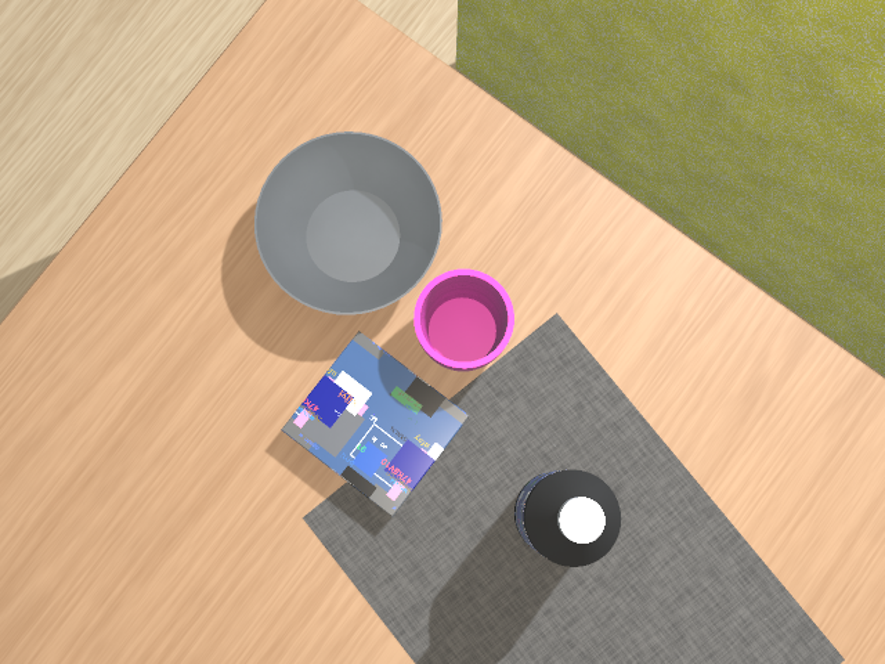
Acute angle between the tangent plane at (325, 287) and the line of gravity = 41°
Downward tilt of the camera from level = 82°
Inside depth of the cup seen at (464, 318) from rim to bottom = 68 millimetres
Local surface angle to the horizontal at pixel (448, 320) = 0°
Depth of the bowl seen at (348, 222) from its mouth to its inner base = 47 millimetres
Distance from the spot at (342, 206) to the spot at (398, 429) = 195 millimetres
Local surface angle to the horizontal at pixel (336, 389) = 0°
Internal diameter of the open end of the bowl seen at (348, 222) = 145 millimetres
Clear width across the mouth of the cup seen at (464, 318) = 67 millimetres
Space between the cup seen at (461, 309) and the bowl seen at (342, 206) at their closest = 9 millimetres
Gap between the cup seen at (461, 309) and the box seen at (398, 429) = 17 millimetres
